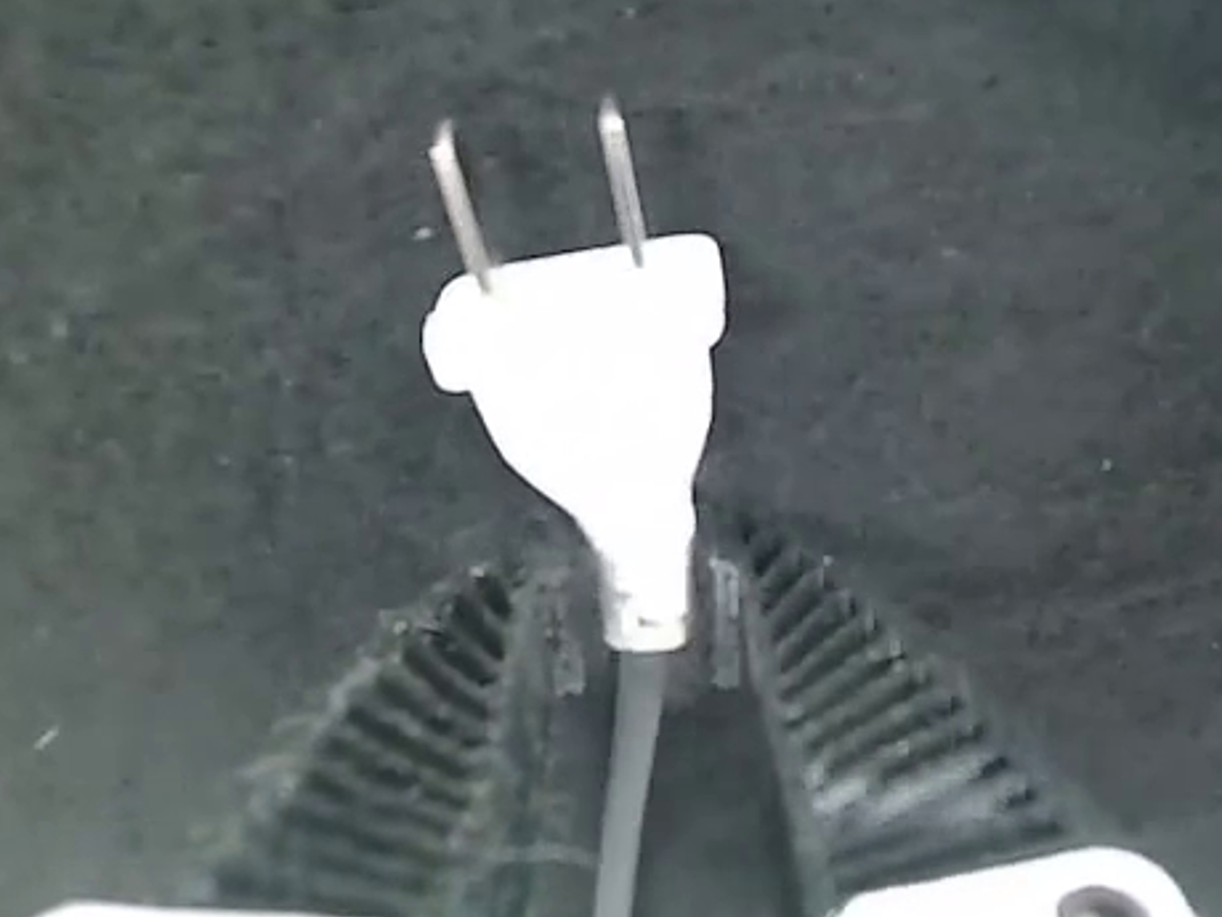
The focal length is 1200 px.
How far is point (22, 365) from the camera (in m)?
0.106
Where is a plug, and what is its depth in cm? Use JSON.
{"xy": [575, 349], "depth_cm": 9.9}
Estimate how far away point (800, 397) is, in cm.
10.9
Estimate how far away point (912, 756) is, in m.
0.088
